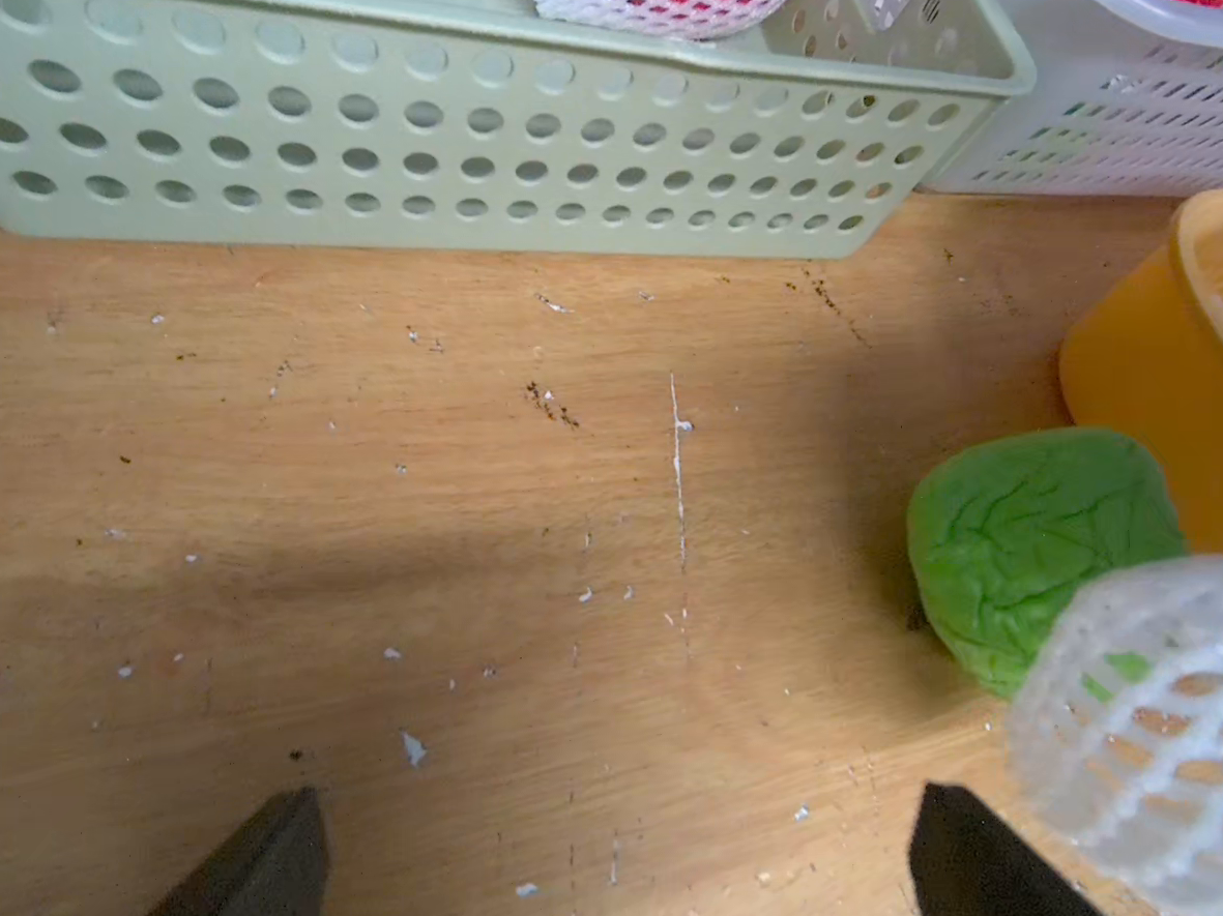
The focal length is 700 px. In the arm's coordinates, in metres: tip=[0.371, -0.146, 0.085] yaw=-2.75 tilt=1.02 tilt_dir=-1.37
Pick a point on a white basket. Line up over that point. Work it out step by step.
White basket: pixel (1186, 97)
Going straight down, the gripper lands at: (507, 840)
Offset right in the picture ≈ 0.211 m
Offset up in the picture ≈ 0.216 m
Picture right, in the arm's axes = (cos(yaw), sin(yaw)) = (cos(-2.75), sin(-2.75)) = (-0.924, -0.382)
Picture up, in the arm's axes = (-sin(yaw), cos(yaw)) = (0.382, -0.924)
Move = offset right · picture right + offset up · picture up = 0.211 · (-0.924, -0.382) + 0.216 · (0.382, -0.924) = (-0.112, -0.280) m
Goal = tip + move = (0.371, -0.146) + (-0.112, -0.280) = (0.259, -0.426) m
Distance to move = √((-0.112)² + (-0.280)²) = 0.302 m
Already lined up (within 0.02 m)? 0.302 ≥ 0.02, so no
